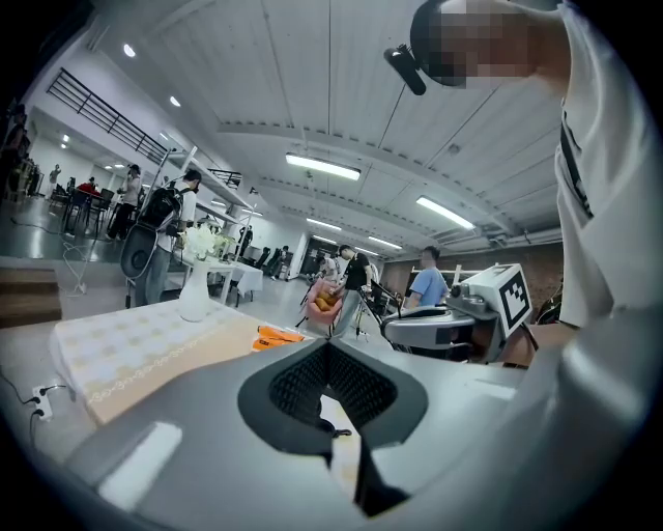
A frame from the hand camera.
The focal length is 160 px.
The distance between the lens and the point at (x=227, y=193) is 240.1 centimeters.
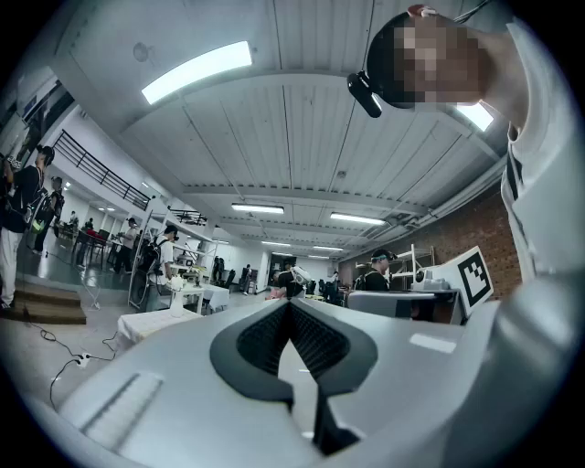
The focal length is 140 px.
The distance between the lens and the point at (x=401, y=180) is 198.0 centimeters.
